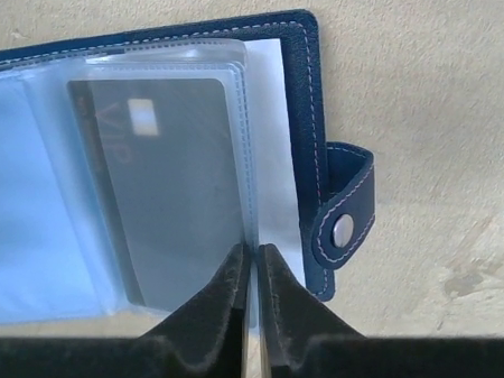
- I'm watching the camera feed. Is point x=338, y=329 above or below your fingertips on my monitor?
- In the shot, point x=338, y=329 is below the fingertips.
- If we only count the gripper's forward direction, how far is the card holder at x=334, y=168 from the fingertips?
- Approximately 0.028 metres.
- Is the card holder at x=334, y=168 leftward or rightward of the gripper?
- Looks like right.
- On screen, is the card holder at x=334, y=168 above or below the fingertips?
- In the photo, the card holder at x=334, y=168 is above the fingertips.
